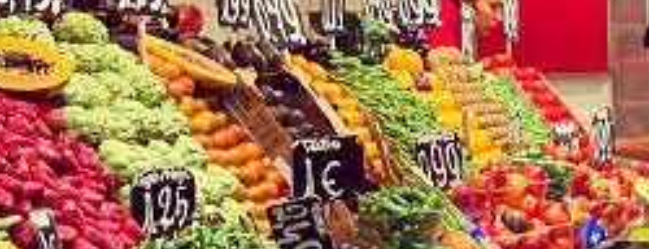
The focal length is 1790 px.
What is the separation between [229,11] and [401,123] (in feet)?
2.62

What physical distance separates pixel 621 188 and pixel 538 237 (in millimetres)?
1373

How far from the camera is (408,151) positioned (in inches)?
203

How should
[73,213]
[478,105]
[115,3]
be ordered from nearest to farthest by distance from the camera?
[73,213] → [115,3] → [478,105]

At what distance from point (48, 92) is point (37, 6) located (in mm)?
217

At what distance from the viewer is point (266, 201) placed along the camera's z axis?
14.6ft

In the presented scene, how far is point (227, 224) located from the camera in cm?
353

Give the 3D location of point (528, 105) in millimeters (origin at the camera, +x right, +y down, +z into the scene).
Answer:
(777, -76, 6960)

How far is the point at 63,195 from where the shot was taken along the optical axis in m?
3.47

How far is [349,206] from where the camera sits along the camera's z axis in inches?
177

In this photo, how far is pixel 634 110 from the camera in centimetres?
935

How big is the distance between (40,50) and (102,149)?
0.41 m

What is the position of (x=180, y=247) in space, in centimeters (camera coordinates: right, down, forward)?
(-25, 22, 313)

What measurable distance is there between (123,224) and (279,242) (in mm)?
521

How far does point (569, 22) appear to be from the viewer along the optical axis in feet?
30.6

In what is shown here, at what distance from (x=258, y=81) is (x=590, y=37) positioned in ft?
15.0

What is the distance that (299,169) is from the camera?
4.25m

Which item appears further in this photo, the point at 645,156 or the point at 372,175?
the point at 645,156

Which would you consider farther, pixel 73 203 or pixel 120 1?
pixel 120 1

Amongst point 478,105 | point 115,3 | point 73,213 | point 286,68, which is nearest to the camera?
point 73,213

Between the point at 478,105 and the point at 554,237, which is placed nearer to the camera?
the point at 554,237

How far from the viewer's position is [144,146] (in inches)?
161

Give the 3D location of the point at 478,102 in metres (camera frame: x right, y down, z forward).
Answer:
(0.54, -0.08, 6.42)
